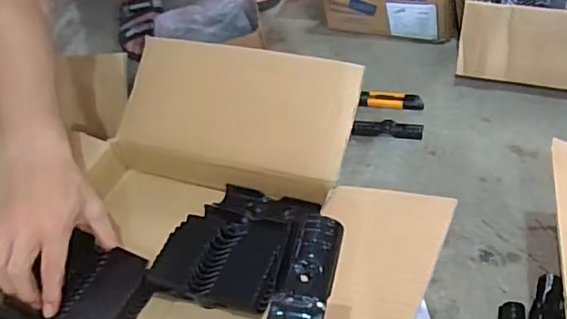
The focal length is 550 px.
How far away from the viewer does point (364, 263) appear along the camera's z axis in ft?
1.60

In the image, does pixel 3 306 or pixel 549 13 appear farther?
pixel 549 13

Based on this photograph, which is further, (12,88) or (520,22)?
(520,22)

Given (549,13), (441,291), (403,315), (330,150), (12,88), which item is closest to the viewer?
(403,315)

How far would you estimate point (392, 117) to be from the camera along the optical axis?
1.00 meters

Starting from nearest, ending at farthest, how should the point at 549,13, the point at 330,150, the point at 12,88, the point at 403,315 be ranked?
the point at 403,315
the point at 330,150
the point at 12,88
the point at 549,13

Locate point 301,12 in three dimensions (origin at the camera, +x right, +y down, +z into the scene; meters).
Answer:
(0.052, -0.340, 1.298)

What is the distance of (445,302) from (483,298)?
54 millimetres

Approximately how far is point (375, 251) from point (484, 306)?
13.15 inches

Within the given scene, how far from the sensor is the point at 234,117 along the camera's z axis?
646 millimetres

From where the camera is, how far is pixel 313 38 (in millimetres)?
1232

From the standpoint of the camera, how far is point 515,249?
0.78 m

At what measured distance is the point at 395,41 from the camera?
1162mm

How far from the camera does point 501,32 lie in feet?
3.12

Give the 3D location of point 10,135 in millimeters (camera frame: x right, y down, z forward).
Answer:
(-279, -24, 655)

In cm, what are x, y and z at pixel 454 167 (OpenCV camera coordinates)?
(28.9, 1.4, 88.1)

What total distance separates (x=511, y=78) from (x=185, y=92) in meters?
0.63

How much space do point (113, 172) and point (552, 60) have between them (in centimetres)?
74.6

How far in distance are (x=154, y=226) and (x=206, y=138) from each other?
121mm

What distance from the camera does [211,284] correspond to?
586 millimetres

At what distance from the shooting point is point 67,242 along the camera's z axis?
615mm

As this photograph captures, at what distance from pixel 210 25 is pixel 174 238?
2.046 feet

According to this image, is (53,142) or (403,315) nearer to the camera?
(403,315)
